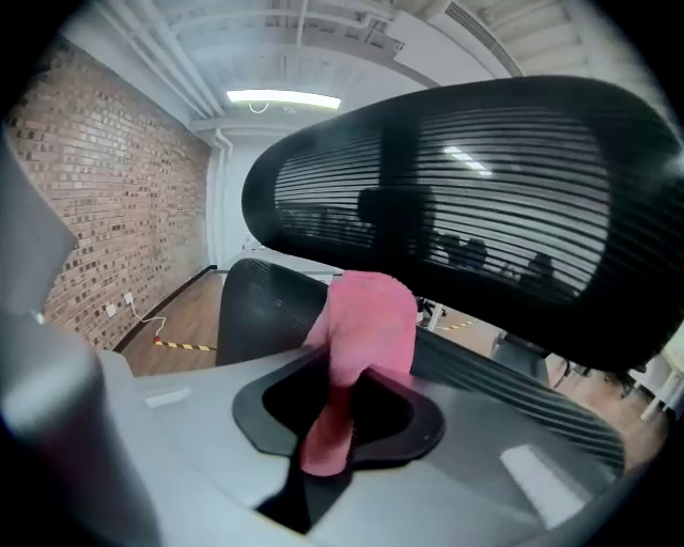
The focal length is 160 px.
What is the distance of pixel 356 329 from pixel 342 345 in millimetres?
12

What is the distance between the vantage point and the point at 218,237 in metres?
2.277

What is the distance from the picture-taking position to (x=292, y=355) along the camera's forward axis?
0.078m

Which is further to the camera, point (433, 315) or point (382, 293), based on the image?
point (433, 315)

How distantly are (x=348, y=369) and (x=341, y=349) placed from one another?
1.2 cm

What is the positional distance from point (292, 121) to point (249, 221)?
2.618 metres

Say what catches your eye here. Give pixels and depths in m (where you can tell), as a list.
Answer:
- crumpled pink cloth (363,322): 0.088 m
- curved black mesh headrest (481,204)

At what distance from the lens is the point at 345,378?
0.082m

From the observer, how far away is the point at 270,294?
7.25 inches

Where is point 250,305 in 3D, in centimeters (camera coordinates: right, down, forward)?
(-12.8, 4.9, 19.8)

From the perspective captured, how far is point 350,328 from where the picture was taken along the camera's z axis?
0.088 m

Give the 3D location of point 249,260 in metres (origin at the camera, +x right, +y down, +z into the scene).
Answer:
(-0.145, -0.013, 0.226)

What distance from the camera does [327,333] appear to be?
95mm

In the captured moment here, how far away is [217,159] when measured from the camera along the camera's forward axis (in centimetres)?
199.0

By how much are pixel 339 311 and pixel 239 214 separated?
3003mm

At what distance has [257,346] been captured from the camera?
0.177 m

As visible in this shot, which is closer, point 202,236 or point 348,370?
point 348,370

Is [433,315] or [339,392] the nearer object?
[339,392]
